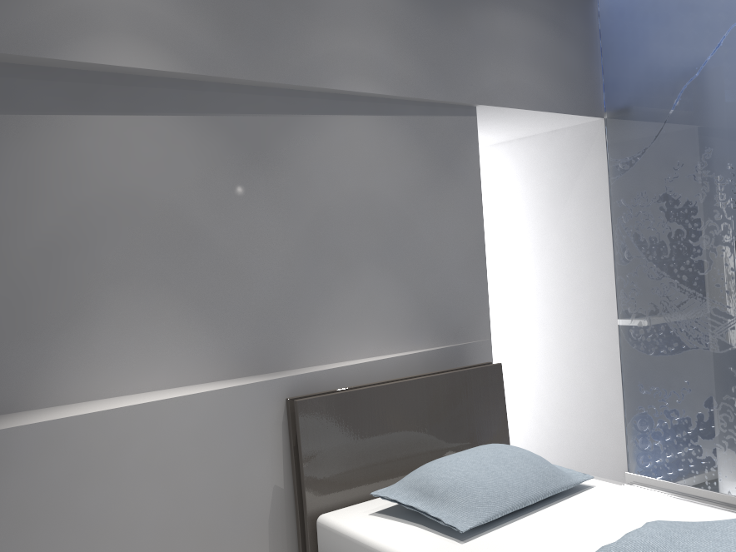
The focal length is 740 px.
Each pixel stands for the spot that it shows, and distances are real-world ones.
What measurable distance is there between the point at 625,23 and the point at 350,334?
227 centimetres

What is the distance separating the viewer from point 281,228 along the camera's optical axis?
2860 mm

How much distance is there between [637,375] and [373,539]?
2.16 m

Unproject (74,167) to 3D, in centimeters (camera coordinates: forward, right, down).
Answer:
(241, -97, -36)

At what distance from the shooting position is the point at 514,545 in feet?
7.31

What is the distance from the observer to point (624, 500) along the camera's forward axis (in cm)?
256

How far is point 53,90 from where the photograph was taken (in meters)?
2.38

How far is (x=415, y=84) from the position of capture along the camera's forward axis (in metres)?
3.21

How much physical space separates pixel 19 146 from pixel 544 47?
2577mm

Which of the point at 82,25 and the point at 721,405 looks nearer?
the point at 82,25

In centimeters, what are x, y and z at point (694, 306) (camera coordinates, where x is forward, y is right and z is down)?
(366, 161, 15)

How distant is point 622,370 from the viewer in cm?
403

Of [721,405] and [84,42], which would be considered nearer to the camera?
[84,42]

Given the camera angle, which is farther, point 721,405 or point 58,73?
point 721,405

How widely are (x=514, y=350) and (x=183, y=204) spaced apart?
2.70 meters

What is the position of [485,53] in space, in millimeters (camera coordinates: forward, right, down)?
(3484, 558, -1053)

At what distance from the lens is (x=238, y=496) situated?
8.37 feet

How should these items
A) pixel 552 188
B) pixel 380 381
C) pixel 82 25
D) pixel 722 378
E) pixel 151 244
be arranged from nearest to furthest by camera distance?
pixel 82 25, pixel 151 244, pixel 380 381, pixel 722 378, pixel 552 188

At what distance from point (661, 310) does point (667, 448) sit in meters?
0.71

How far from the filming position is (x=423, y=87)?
3.24m

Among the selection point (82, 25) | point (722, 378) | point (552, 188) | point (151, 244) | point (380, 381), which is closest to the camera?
point (82, 25)

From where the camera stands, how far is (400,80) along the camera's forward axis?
3160mm

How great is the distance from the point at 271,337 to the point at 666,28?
252cm
